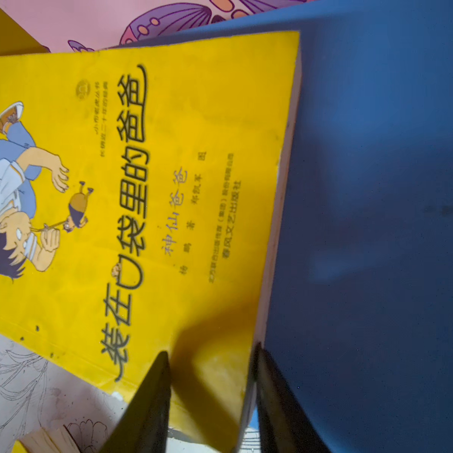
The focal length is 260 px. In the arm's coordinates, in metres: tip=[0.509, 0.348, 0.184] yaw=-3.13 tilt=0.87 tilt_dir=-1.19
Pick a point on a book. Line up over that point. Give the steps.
Book: pixel (109, 194)
Spot straight below the gripper: (209, 366)
Gap right in the picture ~ -0.042 m
Gap up in the picture ~ 0.066 m
Picture right, in the arm's axes = (cos(yaw), sin(yaw)) = (cos(-3.13), sin(-3.13)) = (-1.000, -0.012)
Picture up, in the arm's axes = (-sin(yaw), cos(yaw)) = (0.012, -1.000)
Move = gap right * picture right + gap up * picture up = -0.042 * (-1.000, -0.012) + 0.066 * (0.012, -1.000) = (0.043, -0.065) m
New position = tip + move = (0.509, 0.348) + (0.043, -0.065) = (0.552, 0.283) m
Distance to move = sqrt(0.043**2 + (-0.065)**2) = 0.078 m
Lined up before moving (within 0.02 m)? 0.078 >= 0.02, so no
